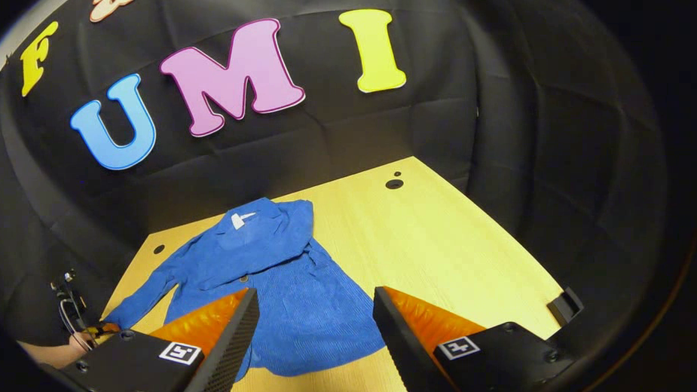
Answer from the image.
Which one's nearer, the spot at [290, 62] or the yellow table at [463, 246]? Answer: It looks like the yellow table at [463, 246] is nearer.
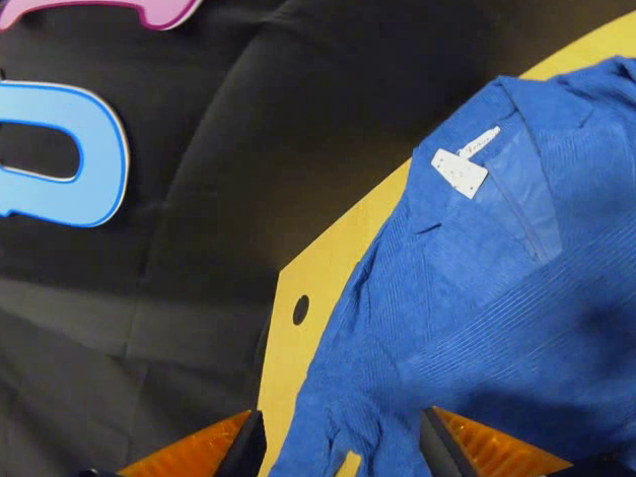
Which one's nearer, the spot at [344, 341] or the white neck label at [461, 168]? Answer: It looks like the white neck label at [461, 168] is nearer.
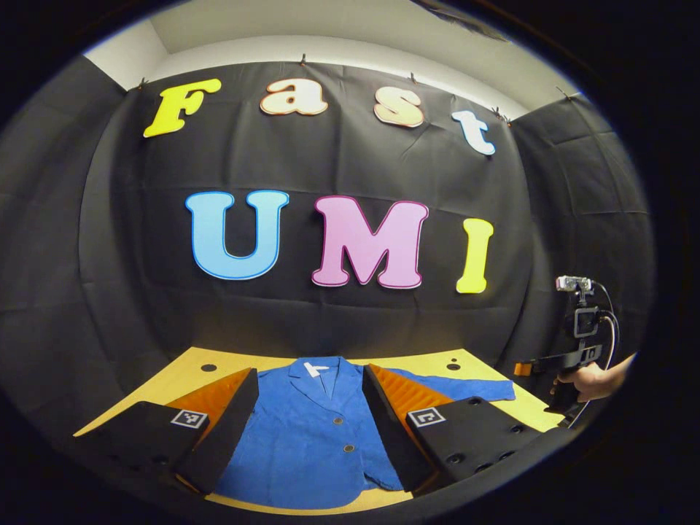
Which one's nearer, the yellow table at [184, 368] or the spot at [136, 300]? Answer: It looks like the yellow table at [184, 368] is nearer.
